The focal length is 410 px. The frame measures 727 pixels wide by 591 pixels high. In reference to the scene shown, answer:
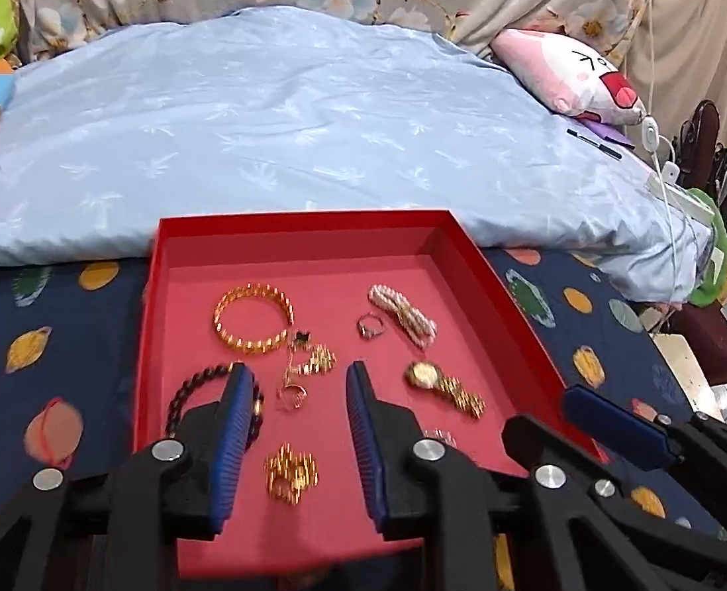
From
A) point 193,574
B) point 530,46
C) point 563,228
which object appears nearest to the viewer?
point 193,574

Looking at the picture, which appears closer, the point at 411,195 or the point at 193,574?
the point at 193,574

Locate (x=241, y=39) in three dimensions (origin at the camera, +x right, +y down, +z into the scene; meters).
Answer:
(-0.249, -0.560, 0.734)

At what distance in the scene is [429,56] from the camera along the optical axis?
2.890 feet

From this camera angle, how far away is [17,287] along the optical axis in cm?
25.0

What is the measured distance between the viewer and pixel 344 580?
17.1cm

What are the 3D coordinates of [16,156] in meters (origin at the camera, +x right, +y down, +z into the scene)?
(-0.367, -0.147, 0.299)

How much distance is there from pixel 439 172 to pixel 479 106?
36.8 centimetres

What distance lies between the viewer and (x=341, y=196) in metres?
0.35

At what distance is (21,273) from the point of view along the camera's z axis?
0.852 ft

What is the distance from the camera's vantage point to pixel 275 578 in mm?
165

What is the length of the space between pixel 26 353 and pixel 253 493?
189mm

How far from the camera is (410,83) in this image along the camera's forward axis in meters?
0.69

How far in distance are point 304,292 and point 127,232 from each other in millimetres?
147

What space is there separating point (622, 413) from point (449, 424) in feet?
0.43

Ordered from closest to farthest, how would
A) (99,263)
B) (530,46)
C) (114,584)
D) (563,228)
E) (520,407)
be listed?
(114,584), (520,407), (99,263), (563,228), (530,46)

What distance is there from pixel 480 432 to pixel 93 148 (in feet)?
1.44

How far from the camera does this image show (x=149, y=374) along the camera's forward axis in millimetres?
195

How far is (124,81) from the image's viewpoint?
1.623ft

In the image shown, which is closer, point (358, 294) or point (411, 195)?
point (358, 294)

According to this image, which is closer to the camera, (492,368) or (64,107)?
(492,368)

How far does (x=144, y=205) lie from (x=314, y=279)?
0.507 feet

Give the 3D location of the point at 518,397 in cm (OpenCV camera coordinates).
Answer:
(11.0, 7.1, 26.6)
